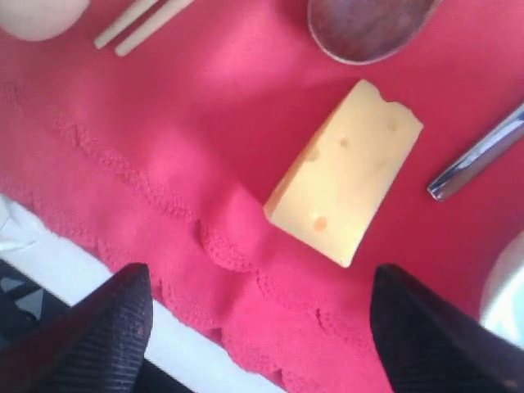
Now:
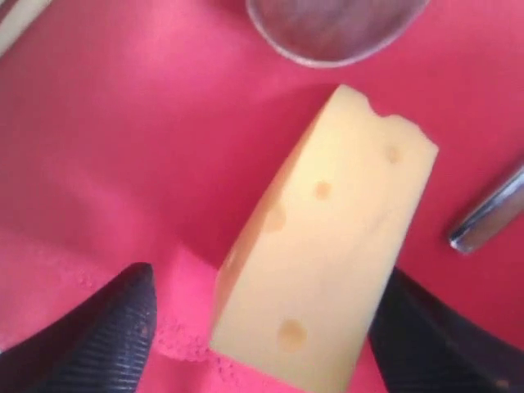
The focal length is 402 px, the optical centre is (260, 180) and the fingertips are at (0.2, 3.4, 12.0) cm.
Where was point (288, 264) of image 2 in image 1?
[320, 181]
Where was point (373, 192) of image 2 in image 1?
[377, 147]
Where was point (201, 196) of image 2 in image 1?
[258, 150]
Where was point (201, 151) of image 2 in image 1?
[262, 118]
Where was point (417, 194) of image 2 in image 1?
[406, 152]
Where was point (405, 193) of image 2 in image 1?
[397, 150]
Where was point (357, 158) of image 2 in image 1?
[368, 126]
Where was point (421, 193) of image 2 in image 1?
[408, 152]
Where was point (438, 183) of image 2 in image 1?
[421, 149]
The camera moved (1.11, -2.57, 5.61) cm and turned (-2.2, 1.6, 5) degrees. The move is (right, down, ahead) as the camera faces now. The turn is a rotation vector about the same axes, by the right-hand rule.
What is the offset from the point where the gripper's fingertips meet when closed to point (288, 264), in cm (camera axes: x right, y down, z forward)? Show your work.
Same point in image 1: (320, 181)
Lens distortion: small
Without the rotation = (320, 181) rotated by (2.2, -1.6, -5) degrees = (308, 161)
Parallax in y = 161 - 264 = -103 px
Pixels from centre = 161 - 180 = -19 px
Depth = (focal length * move down - pixels from centre * move ahead) / parallax = (402 * (-2.57) - (-19) * 5.61) / (-103) = (-1033.14 - (-106.59)) / (-103) = -926.55 / (-103) = 9.0 cm
Right of the camera = (x - centre x) * depth / focal length = (288 - 260) * 9.0 / 402 = 0.6 cm
Down from the camera = (y - centre y) * depth / focal length = (264 - 180) * 9.0 / 402 = 1.9 cm
From the fingertips = (right, down, depth) - fingertips = (0.6, 1.9, 9.0) - (0.2, 3.4, 12.0) = (0.4, -1.5, -3.0) cm
Between the fingers? no
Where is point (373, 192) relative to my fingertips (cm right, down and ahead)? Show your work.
Same point in image 1: (377, 147)
Lens distortion: small
Without the rotation = (377, 147) rotated by (2.2, -1.6, -5) degrees = (361, 122)
Parallax in y = 122 - 192 = -70 px
Pixels from centre = 122 - 180 = -58 px
Depth = (focal length * move down - pixels from centre * move ahead) / parallax = (402 * (-2.57) - (-58) * 5.61) / (-70) = (-1033.14 - (-325.38)) / (-70) = -707.76 / (-70) = 10.1 cm
Right of the camera = (x - centre x) * depth / focal length = (373 - 260) * 10.1 / 402 = 2.8 cm
Down from the camera = (y - centre y) * depth / focal length = (192 - 180) * 10.1 / 402 = 0.3 cm
From the fingertips = (right, down, depth) - fingertips = (2.8, 0.3, 10.1) - (0.2, 3.4, 12.0) = (2.6, -3.1, -1.9) cm
Between the fingers? no
